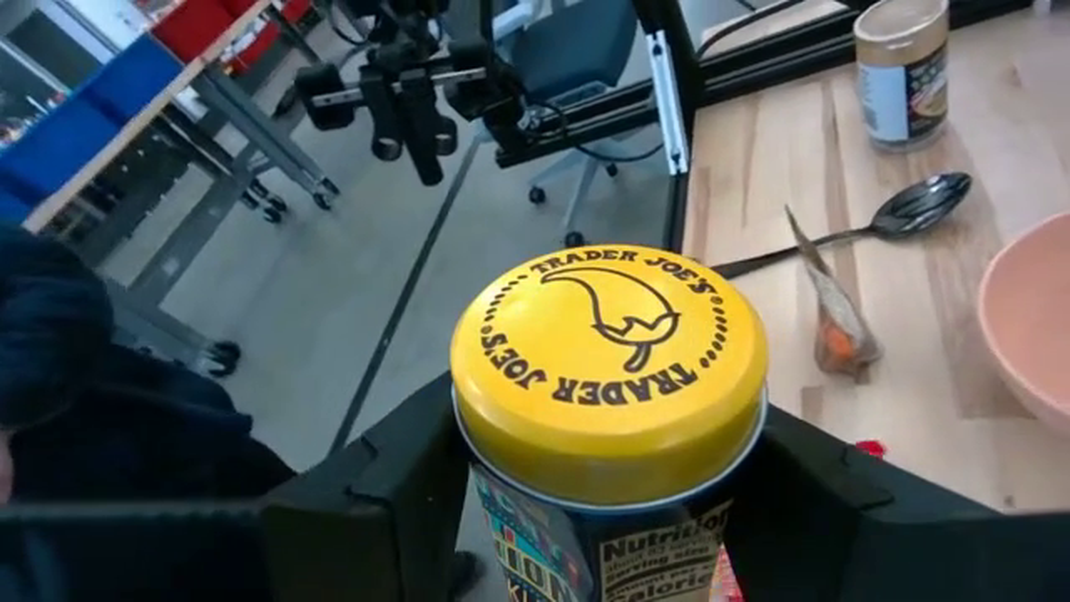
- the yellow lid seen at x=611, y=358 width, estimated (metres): 0.04
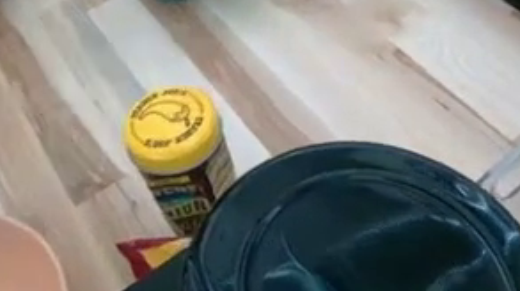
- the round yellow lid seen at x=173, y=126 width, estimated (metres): 0.05
